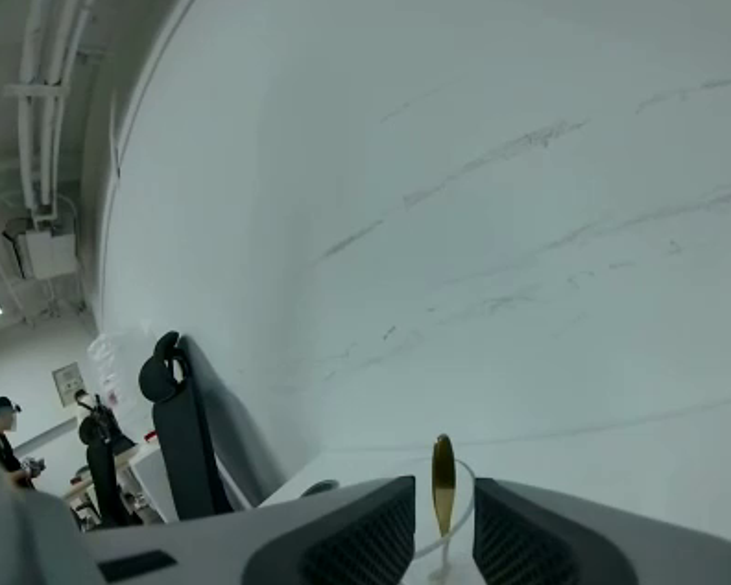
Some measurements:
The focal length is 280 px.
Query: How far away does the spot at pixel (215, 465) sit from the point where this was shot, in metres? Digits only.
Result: 0.640
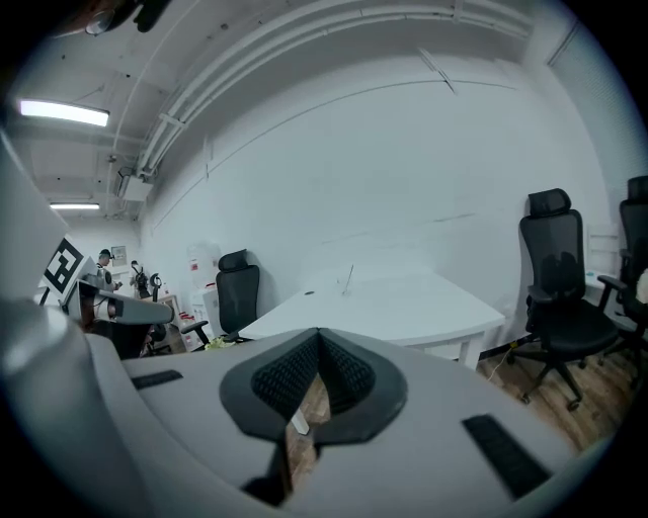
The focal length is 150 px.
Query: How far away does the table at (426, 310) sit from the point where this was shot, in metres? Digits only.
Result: 0.451
